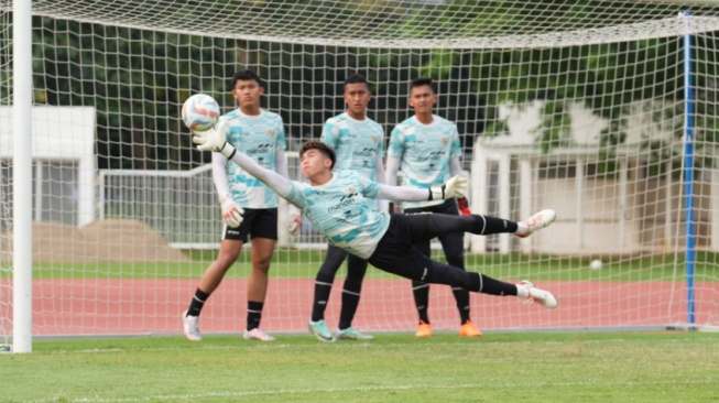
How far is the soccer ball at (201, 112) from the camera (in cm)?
1662.5
